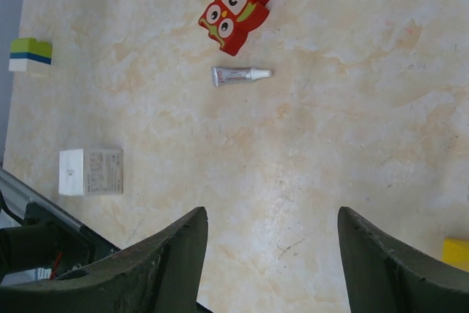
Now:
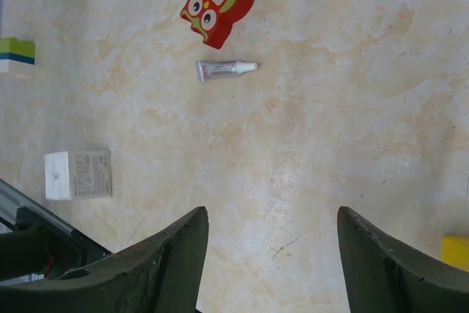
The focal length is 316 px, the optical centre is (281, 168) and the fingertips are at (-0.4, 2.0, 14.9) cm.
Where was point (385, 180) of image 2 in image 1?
[391, 185]
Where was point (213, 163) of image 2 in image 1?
[224, 164]
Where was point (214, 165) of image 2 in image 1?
[225, 167]
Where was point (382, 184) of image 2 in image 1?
[388, 189]
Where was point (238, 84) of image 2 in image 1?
[251, 89]
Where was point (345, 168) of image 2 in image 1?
[352, 172]
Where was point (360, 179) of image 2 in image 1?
[366, 183]
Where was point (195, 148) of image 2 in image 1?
[207, 149]
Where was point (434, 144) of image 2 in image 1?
[438, 151]
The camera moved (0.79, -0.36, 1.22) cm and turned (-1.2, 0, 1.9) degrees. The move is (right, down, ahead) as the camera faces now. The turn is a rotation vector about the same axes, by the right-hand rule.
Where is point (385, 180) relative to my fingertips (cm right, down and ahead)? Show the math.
In image 1: (391, 185)
Lens distortion: small
Corrected for the turn = (391, 185) rotated by (1.2, 0, -1.9) degrees = (391, 175)
Disparity in x = 391 − 385 = 6 px, too small to triangulate
Estimated depth ≈ 21.5 cm
Right of the camera = (x − centre x) × depth / focal length = (385 − 281) × 21.5 / 316 = 7.1 cm
Down from the camera = (y − centre y) × depth / focal length = (180 − 168) × 21.5 / 316 = 0.8 cm
From the fingertips = (right, down, depth) − fingertips = (7.1, 0.8, 21.5) − (-0.4, 2.0, 14.9) = (7.5, -1.2, 6.6) cm
Between the fingers? no
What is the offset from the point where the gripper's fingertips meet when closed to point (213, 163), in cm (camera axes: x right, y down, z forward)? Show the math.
In image 1: (224, 164)
Lens distortion: small
Corrected for the turn = (224, 164) rotated by (1.2, 0, -1.9) degrees = (224, 159)
Disparity in x = 224 − 213 = 11 px
Pixels from centre = 224 − 281 = -57 px
Depth = (focal length × move right − pixels from centre × move ahead) / disparity = (316 × 0.79 − (-57) × 1.22) / 11 = (249.64 − (-69.54)) / 11 = 319.18 / 11 = 29.0 cm
Right of the camera = (x − centre x) × depth / focal length = (213 − 281) × 29.0 / 316 = -6.2 cm
Down from the camera = (y − centre y) × depth / focal length = (163 − 168) × 29.0 / 316 = -0.5 cm
From the fingertips = (right, down, depth) − fingertips = (-6.2, -0.5, 29.0) − (-0.4, 2.0, 14.9) = (-5.8, -2.5, 14.1) cm
Between the fingers? no
